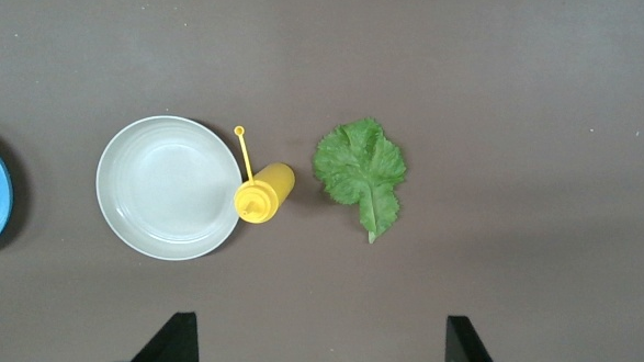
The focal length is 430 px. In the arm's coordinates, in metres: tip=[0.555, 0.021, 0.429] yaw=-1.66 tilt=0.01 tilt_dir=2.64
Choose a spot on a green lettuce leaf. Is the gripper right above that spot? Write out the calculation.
Green lettuce leaf: pixel (359, 166)
Going straight down, the gripper lands at: (344, 177)
Offset right in the image ~ 0.020 m
Offset up in the image ~ 0.015 m
Image right, in the arm's axes = (cos(yaw), sin(yaw)) = (cos(-1.66), sin(-1.66)) = (-0.089, -0.996)
Image up, in the arm's axes = (-sin(yaw), cos(yaw)) = (0.996, -0.089)
Move = offset right * image right + offset up * image up = 0.020 * (-0.089, -0.996) + 0.015 * (0.996, -0.089) = (0.013, -0.021) m
New position = tip + move = (0.555, 0.021) + (0.013, -0.021) = (0.568, 0.000) m
Length of the move = sqrt(0.013**2 + (-0.021)**2) = 0.025 m
Lined up (within 0.02 m)? 0.025 >= 0.02, so no
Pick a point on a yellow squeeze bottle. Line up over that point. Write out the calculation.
Yellow squeeze bottle: pixel (259, 196)
Going straight down, the gripper lands at: (344, 177)
Offset right in the image ~ -0.085 m
Offset up in the image ~ -0.002 m
Image right, in the arm's axes = (cos(yaw), sin(yaw)) = (cos(-1.66), sin(-1.66)) = (-0.089, -0.996)
Image up, in the arm's axes = (-sin(yaw), cos(yaw)) = (0.996, -0.089)
Move = offset right * image right + offset up * image up = -0.085 * (-0.089, -0.996) + (-0.002) * (0.996, -0.089) = (0.006, 0.085) m
New position = tip + move = (0.555, 0.021) + (0.006, 0.085) = (0.561, 0.106) m
Length of the move = sqrt(0.006**2 + 0.085**2) = 0.085 m
Lined up to begin with (within 0.02 m)? 0.085 >= 0.02, so no
